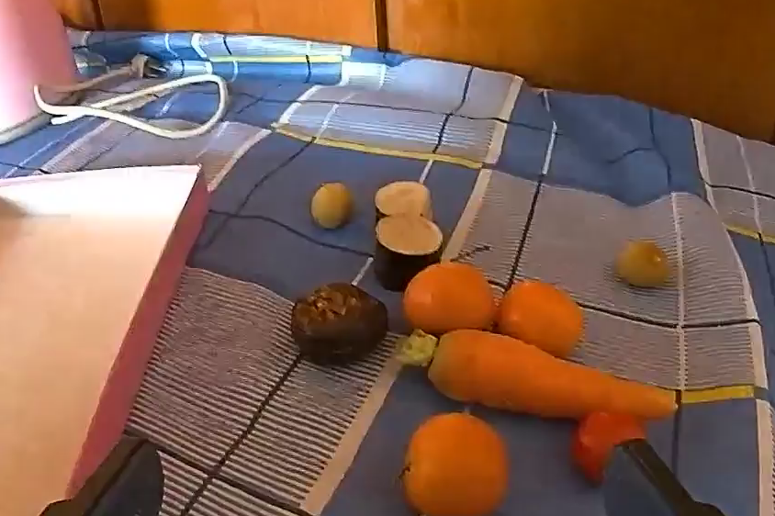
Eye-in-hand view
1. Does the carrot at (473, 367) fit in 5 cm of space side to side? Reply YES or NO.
YES
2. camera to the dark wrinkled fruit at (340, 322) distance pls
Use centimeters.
Roughly 24.7 cm from the viewpoint.
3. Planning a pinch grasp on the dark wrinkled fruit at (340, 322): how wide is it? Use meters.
0.043 m, roughly.
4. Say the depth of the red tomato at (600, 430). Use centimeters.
19.9 cm from the camera.
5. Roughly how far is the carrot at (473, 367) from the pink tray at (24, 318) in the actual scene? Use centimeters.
24.3 cm or so.
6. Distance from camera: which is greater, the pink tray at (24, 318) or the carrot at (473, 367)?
I'd go with the pink tray.
